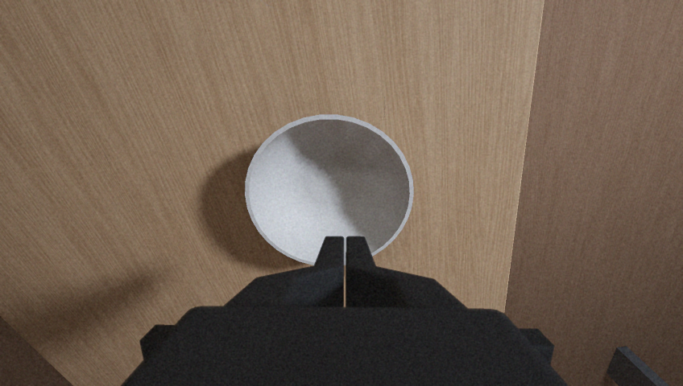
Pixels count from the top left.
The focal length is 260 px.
<question>Please report the distance between the lens and the spot at x=88, y=151. (Unit: cm)</question>
<answer>Approx. 21.8 cm</answer>
<question>From the spot at x=101, y=372, how far is the bowl located at x=328, y=186, in cm?</question>
<answer>Approx. 40.7 cm</answer>
<question>Of the two, the spot at x=532, y=202 and the bowl located at x=328, y=186, which one is farther back?</question>
<answer>The spot at x=532, y=202</answer>
<question>Measured from the camera, is the spot at x=114, y=214 farther than the spot at x=287, y=76?</question>
<answer>Yes</answer>
<question>Does the spot at x=450, y=265 or the spot at x=101, y=372 sit farther from the camera?</question>
<answer>The spot at x=101, y=372</answer>
<question>How far into the scene is the spot at x=668, y=168, counting from the camera, in cm?</question>
<answer>Approx. 114.7 cm</answer>
<question>What's the straight distance from the spot at x=114, y=214 over to the spot at x=450, y=265, in cm?</question>
<answer>Approx. 34.2 cm</answer>
